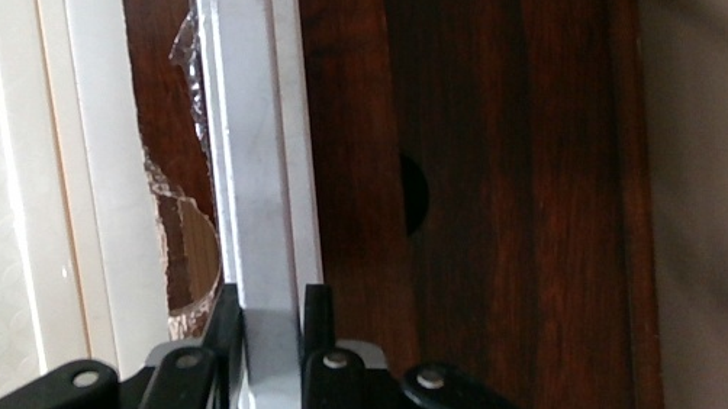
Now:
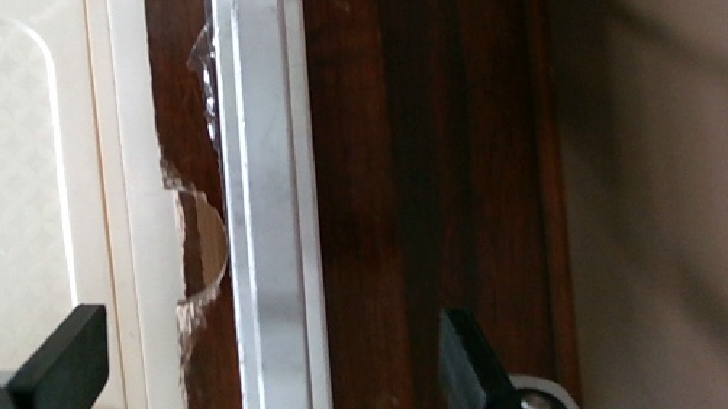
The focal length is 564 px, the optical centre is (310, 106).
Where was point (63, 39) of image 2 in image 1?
[6, 14]
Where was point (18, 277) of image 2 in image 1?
out of view
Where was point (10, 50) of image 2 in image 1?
out of view
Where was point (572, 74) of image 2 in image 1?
[672, 50]
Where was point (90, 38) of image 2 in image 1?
[41, 12]
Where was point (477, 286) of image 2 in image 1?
[537, 318]
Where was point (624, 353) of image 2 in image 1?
out of view
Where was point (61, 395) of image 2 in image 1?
on the gripper
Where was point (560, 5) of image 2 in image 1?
out of view
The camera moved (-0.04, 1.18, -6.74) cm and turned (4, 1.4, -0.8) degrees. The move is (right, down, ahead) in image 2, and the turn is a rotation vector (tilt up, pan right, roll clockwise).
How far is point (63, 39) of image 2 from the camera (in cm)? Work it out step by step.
Same point in image 1: (6, 14)
Lens distortion: small
With the camera's turn undone = (6, 14) rotated by (-4, -1.4, 0.8) degrees = (-8, 49)
Shift in x = -8 − 63 = -71 px
Pixels from centre = -8 − 310 = -318 px
Depth = (focal length × move right − pixels from centre × move ahead) ÷ shift = (564 × (-0.04) − (-318) × (-6.74)) ÷ (-71) = (-22.56 − 2143.32) ÷ (-71) = -2165.88 ÷ (-71) = 30.5 cm
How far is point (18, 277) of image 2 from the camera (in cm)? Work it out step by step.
Same point in image 1: out of view, so can't triangulate
Estimated depth ≈ 30.9 cm
